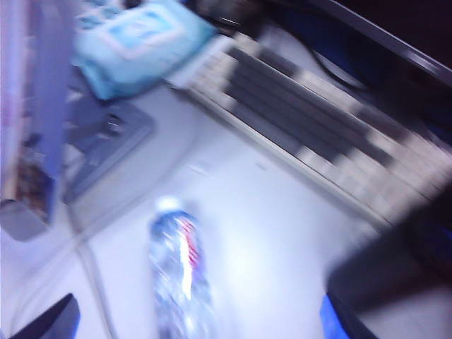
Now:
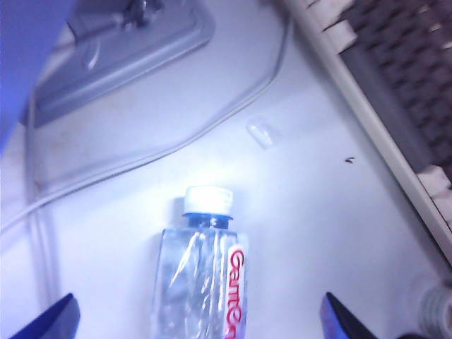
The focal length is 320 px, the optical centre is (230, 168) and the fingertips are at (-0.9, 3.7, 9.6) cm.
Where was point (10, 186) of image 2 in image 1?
[64, 235]
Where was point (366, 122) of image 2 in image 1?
[259, 141]
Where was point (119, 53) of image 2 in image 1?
[106, 152]
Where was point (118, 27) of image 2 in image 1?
[103, 140]
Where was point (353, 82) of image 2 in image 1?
[241, 122]
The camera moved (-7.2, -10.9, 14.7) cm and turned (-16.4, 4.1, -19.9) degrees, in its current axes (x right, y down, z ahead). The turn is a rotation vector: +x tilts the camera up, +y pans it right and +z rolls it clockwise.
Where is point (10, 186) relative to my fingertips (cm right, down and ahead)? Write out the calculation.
Match in image 1: (64, 235)
Lens distortion: small
Without the rotation = (64, 235) rotated by (16.4, -4.1, 19.9) degrees = (35, 78)
Shift in y = 78 - 186 = -108 px
Pixels from centre = 78 - 168 = -90 px
Depth = (focal length * move down - pixels from centre * move ahead) / shift = (320 * (-10.9) - (-90) * 14.7) / (-108) = (-3488 - (-1323)) / (-108) = -2165 / (-108) = 20.0 cm
Right of the camera = (x - centre x) * depth / focal length = (10 - 230) * 20.0 / 320 = -13.8 cm
Down from the camera = (y - centre y) * depth / focal length = (186 - 168) * 20.0 / 320 = 1.1 cm
Offset = (right, down, depth) - fingertips = (-13.8, 1.1, 20.0) - (-0.9, 3.7, 9.6) = (-12.9, -2.6, 10.4) cm
Would the fingertips close on that exact spot? no
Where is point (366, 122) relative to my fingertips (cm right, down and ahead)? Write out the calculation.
Match in image 1: (259, 141)
Lens distortion: small
Without the rotation = (259, 141) rotated by (16.4, -4.1, 19.9) degrees = (262, 55)
Shift in x = 262 - 366 = -104 px
Pixels from centre = 262 - 230 = 32 px
Depth = (focal length * move right - pixels from centre * move ahead) / shift = (320 * (-7.2) - 32 * 14.7) / (-104) = (-2304 - 470.4) / (-104) = -2774.4 / (-104) = 26.7 cm
Right of the camera = (x - centre x) * depth / focal length = (366 - 230) * 26.7 / 320 = 11.3 cm
Down from the camera = (y - centre y) * depth / focal length = (122 - 168) * 26.7 / 320 = -3.8 cm
Offset = (right, down, depth) - fingertips = (11.3, -3.8, 26.7) - (-0.9, 3.7, 9.6) = (12.2, -7.5, 17.1) cm
Would the fingertips close on that exact spot? no
